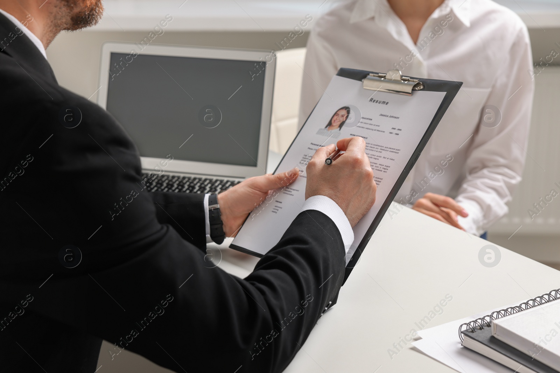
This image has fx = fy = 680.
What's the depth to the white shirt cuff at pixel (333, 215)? 30.7 inches
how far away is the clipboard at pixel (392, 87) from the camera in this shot 34.8 inches
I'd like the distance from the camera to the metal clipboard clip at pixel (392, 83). 35.0 inches
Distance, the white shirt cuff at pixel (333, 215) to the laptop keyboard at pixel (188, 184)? 17.6 inches
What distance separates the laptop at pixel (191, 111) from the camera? 48.8 inches
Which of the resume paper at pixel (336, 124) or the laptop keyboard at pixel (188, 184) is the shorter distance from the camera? The resume paper
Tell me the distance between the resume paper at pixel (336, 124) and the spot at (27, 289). 17.5 inches
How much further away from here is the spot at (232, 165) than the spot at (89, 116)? 23.7 inches
